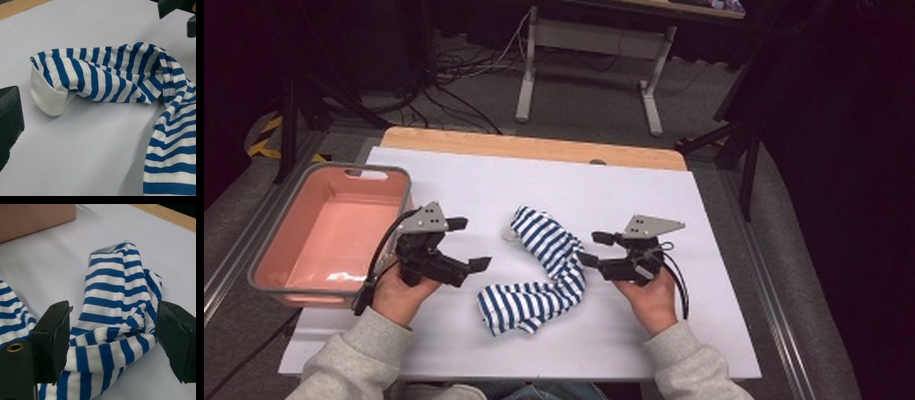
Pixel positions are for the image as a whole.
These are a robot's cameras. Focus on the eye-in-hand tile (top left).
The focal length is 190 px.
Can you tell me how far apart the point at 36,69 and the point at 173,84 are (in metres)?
0.175

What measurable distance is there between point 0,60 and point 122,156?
9.11 inches

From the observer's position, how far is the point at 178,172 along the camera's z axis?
164mm

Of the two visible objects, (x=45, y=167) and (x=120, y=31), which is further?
(x=120, y=31)

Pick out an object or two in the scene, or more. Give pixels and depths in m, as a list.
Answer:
- sock [110,76]: 0.240 m

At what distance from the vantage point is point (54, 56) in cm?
23.5

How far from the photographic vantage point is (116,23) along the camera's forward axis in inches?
16.55

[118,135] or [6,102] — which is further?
[118,135]

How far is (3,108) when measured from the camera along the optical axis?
0.249ft

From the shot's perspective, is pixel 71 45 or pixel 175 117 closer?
pixel 175 117

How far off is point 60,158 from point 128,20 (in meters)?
0.351

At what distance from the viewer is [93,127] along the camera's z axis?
0.758ft

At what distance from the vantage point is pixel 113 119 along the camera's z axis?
24.3 cm

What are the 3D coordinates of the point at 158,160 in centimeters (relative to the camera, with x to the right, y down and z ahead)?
(5.7, 6.0, 18.4)

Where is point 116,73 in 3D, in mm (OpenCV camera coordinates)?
(26, -37, 286)

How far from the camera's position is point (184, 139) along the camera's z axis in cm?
18.7

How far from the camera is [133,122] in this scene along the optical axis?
243 mm

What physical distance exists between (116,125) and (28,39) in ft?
0.745
